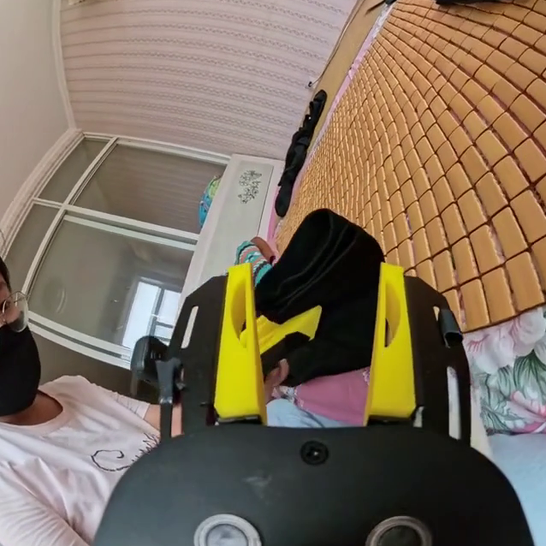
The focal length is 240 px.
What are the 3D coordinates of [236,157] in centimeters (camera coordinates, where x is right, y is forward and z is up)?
(-32.8, 186.2, 94.3)

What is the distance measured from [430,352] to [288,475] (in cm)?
5.7

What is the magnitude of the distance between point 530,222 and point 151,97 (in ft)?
7.32

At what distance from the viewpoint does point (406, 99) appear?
253 millimetres

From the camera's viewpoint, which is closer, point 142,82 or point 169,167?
point 142,82

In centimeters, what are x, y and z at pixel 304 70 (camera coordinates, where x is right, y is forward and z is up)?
(14.7, 123.7, 133.1)

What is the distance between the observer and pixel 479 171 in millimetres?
130

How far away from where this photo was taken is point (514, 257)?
10.0 cm

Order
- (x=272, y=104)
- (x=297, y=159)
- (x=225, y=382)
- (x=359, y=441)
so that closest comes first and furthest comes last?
1. (x=359, y=441)
2. (x=225, y=382)
3. (x=297, y=159)
4. (x=272, y=104)

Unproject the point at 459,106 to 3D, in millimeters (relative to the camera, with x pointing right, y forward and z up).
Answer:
(173, 148, 163)

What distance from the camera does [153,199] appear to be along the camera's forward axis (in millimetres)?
1901

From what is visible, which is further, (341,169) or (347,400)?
(341,169)

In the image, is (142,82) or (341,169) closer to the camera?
(341,169)

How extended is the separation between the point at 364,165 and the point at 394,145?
0.10 meters

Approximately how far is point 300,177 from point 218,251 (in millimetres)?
755

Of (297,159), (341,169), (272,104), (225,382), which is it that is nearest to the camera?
(225,382)

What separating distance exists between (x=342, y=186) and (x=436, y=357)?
46.7cm

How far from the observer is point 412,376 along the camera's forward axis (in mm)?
60

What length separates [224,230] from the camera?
1584mm

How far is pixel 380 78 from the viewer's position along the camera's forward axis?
345 millimetres

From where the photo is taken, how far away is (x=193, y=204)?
1.96 meters

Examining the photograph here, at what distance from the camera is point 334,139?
1.922 feet

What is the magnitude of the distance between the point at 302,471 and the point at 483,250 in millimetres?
175
